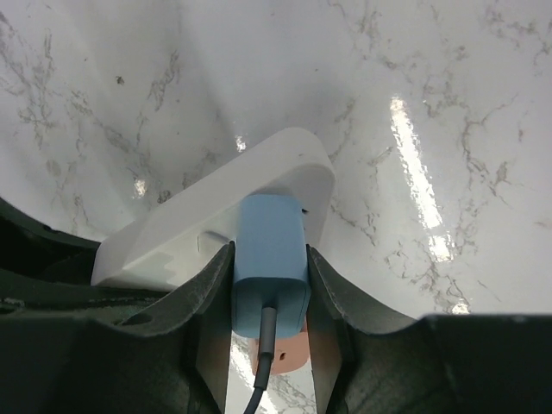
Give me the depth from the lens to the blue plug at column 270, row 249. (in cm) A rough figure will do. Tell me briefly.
13 cm, roughly.
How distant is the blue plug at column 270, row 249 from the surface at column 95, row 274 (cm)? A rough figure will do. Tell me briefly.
~10 cm
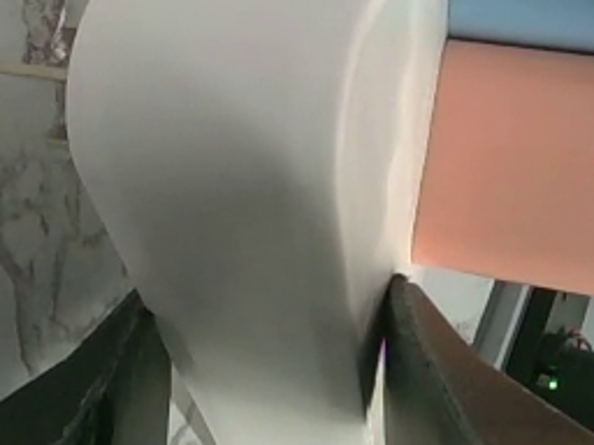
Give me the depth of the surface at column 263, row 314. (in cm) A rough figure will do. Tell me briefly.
12 cm, roughly.
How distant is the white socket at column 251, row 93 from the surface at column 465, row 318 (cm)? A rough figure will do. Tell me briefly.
~25 cm
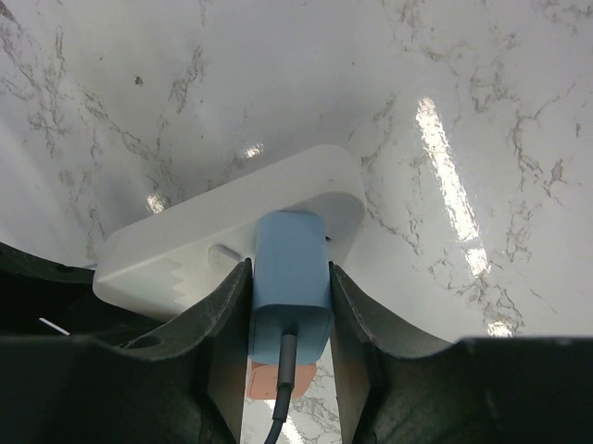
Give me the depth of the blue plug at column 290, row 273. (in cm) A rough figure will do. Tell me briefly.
12 cm, roughly.
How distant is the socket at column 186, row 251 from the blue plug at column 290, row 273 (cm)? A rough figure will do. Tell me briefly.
~6 cm
